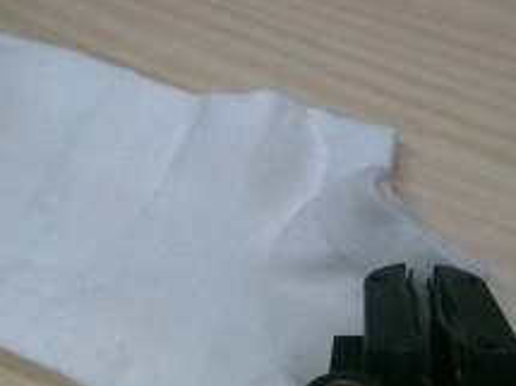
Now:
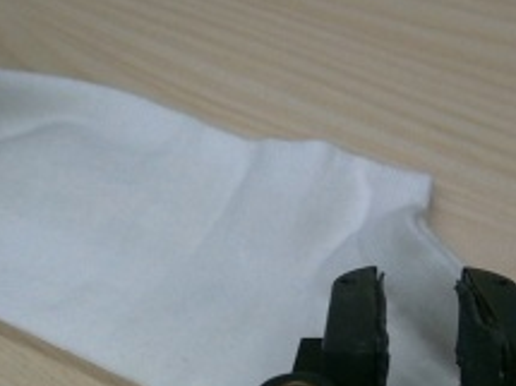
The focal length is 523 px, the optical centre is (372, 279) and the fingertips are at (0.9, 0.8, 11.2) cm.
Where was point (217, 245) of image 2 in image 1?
[153, 217]
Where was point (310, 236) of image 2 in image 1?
[262, 204]
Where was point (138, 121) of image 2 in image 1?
[65, 75]
